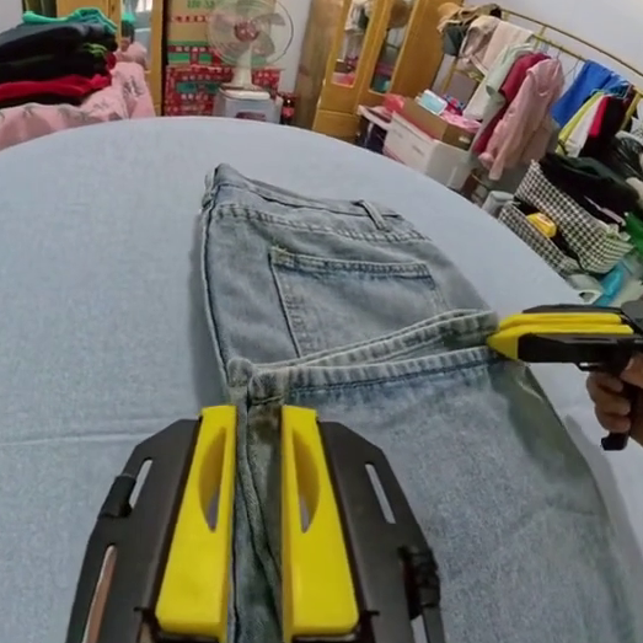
Pixel (x=405, y=135) is at a depth of 1.987 m.
Seen from the camera, pixel (x=32, y=349) lies at a depth of 0.182 m.
The distance of pixel (x=405, y=135) from pixel (x=146, y=369) is about 2.216 m.
From the camera's viewpoint, the farther of pixel (x=146, y=369) and pixel (x=25, y=594) is pixel (x=146, y=369).
The distance from the camera to pixel (x=317, y=173) is 0.449 m.
From the lens, pixel (x=68, y=464) is about 0.143 m away.
